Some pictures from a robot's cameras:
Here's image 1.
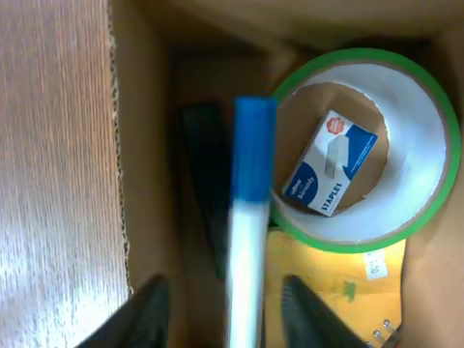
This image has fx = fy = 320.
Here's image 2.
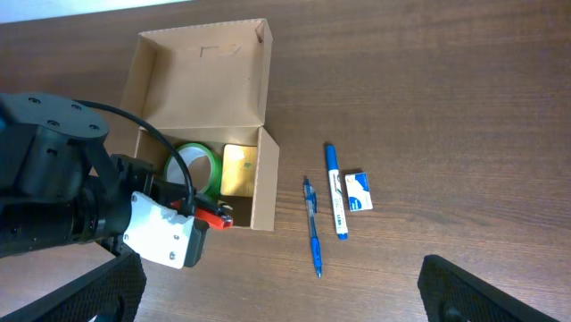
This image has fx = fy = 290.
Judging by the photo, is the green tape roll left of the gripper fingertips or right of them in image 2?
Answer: Left
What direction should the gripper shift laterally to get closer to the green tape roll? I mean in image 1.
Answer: Right
